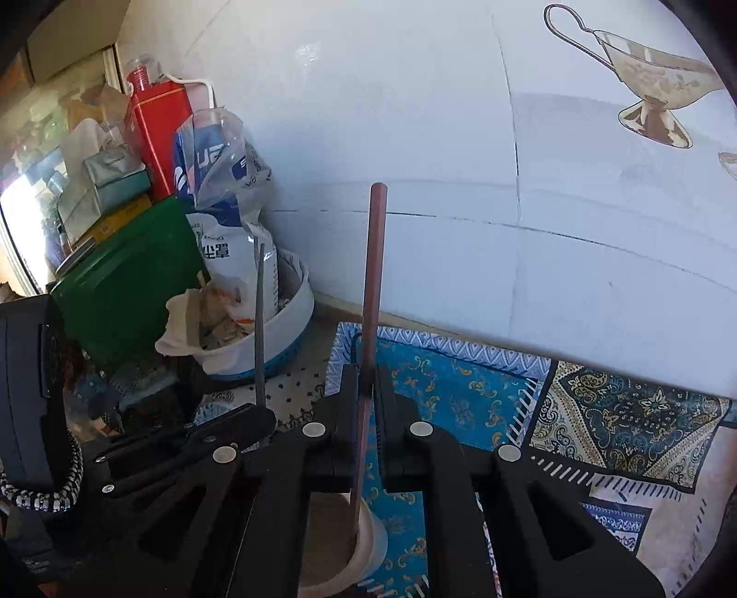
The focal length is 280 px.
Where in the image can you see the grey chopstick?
[260, 322]

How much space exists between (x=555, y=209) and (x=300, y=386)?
302 millimetres

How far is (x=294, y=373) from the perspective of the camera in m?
0.331

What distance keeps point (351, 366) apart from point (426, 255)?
15.6cm

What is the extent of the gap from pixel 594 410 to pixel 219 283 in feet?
1.278

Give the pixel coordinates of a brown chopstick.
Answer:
(372, 276)

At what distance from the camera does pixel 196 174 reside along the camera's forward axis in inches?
6.78

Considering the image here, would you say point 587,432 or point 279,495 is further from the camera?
point 587,432

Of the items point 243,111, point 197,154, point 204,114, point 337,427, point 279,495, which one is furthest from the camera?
point 243,111

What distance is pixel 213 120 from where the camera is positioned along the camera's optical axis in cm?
20.5

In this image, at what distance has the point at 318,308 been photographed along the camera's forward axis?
1.271 ft

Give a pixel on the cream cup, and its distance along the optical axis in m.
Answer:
[364, 543], 0.113 m

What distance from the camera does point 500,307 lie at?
223 mm

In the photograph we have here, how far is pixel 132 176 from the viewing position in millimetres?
288

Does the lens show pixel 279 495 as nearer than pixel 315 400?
Yes

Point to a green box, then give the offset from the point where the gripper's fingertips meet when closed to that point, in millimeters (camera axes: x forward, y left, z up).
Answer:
[120, 276], offset (158, 332, 74)

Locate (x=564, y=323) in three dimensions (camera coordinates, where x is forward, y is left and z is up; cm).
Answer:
(18.7, -16.5, -1.6)

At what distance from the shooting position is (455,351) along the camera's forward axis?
0.845ft

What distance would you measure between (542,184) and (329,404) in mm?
174

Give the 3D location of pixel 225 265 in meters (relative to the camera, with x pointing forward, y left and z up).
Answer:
(0.246, 0.128, 0.036)

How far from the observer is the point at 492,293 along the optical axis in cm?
22.1

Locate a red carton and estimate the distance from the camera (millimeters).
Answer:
(159, 134), 281 millimeters
